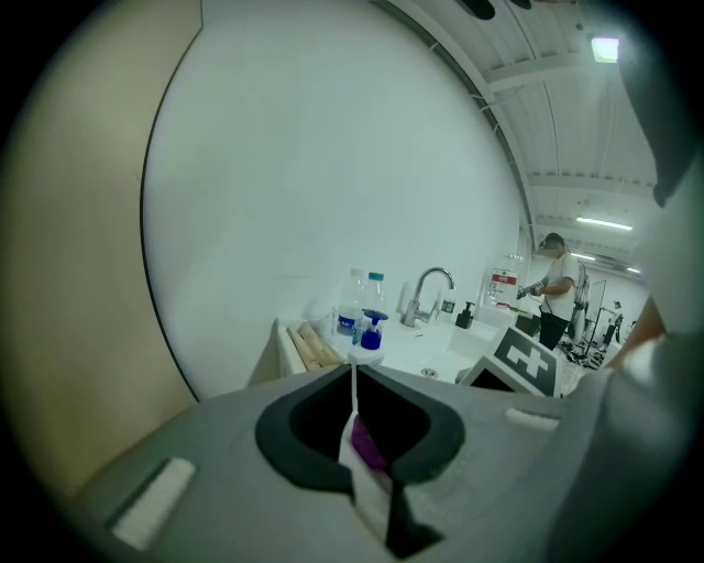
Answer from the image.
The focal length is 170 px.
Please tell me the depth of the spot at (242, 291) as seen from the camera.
386 mm
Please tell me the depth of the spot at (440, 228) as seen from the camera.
775 mm
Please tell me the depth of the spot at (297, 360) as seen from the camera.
317 mm
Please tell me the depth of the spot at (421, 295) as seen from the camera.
781 mm
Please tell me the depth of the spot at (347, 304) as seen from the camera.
402 mm
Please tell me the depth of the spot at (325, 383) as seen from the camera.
79 mm
